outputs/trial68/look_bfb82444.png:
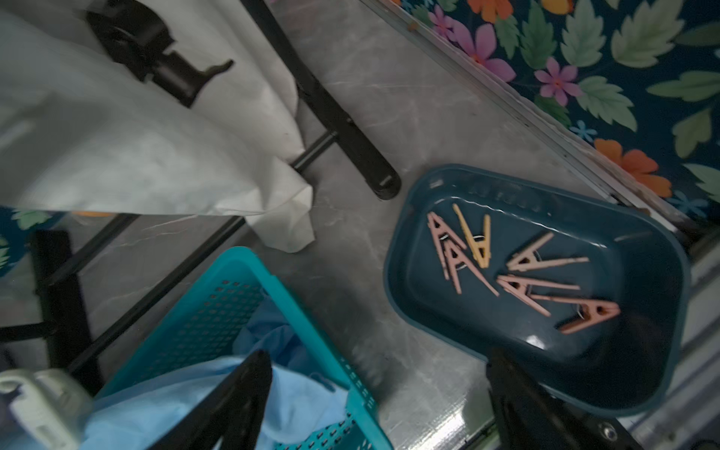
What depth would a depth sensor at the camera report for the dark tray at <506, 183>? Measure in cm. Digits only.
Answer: 27.4
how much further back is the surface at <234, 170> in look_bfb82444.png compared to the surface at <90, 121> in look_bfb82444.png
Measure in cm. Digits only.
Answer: 10.1
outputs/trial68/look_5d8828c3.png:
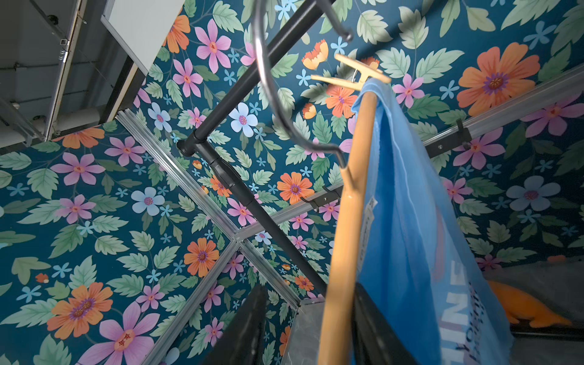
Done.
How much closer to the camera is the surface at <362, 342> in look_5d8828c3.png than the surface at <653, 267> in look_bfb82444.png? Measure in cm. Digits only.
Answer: 16.9
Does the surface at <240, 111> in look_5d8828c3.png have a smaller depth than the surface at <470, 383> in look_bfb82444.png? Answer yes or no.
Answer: no
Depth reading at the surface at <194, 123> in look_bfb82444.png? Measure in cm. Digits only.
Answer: 22.9
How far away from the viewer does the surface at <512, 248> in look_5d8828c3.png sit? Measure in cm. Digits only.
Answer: 50.4
